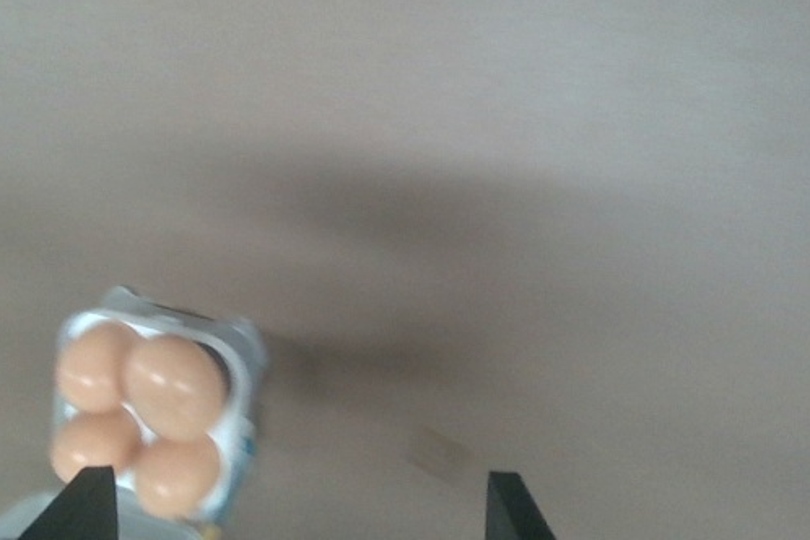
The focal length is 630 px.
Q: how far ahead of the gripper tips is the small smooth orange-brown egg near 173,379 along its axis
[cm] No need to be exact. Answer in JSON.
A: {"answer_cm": 12}
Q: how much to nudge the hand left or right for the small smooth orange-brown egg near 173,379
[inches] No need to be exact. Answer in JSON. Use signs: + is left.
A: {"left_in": 3}
